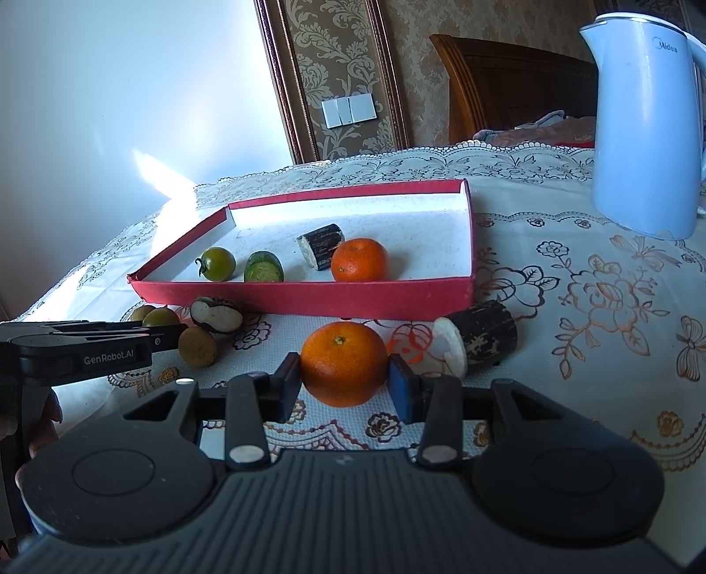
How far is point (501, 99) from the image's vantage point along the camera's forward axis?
106.5 cm

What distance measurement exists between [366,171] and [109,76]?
2.810 ft

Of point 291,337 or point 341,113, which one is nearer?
point 291,337

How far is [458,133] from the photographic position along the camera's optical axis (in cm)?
111.2

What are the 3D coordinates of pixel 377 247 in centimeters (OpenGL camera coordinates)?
(2.5, 2.2, -23.5)

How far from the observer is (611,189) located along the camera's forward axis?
9.98 inches

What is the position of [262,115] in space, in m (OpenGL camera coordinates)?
(-0.239, 0.490, -0.880)

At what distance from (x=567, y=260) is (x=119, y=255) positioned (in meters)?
0.637

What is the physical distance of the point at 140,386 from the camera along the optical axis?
0.203m

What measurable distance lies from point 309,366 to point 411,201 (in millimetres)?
264

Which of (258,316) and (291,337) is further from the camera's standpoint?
(258,316)

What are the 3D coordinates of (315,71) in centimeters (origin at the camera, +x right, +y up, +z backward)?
(-8.2, 62.3, -84.6)

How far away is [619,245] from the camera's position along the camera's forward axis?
0.218m

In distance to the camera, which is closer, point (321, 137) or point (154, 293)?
point (154, 293)

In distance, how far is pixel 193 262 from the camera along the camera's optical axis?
1.213 ft

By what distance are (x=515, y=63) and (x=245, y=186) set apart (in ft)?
4.296

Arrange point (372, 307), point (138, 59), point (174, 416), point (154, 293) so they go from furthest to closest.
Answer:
point (138, 59)
point (154, 293)
point (372, 307)
point (174, 416)

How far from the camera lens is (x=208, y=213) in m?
0.552

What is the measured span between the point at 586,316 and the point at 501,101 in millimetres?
1258

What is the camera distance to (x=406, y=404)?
0.098 meters

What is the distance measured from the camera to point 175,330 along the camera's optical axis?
0.686 ft

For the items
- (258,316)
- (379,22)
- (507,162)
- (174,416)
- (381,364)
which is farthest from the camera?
(379,22)

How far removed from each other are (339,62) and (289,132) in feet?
0.939
